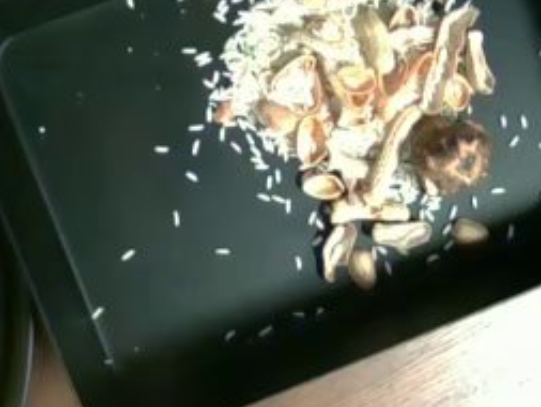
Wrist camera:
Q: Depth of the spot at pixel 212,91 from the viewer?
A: 30.6 cm
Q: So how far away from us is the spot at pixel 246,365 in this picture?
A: 32.2 cm
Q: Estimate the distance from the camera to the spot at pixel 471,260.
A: 33.5 cm
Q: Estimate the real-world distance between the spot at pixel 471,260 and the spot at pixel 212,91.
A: 14.5 cm
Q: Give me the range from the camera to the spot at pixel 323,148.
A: 31.4 cm
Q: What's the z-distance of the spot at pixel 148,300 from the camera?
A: 31.8 cm
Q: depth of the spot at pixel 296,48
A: 30.7 cm
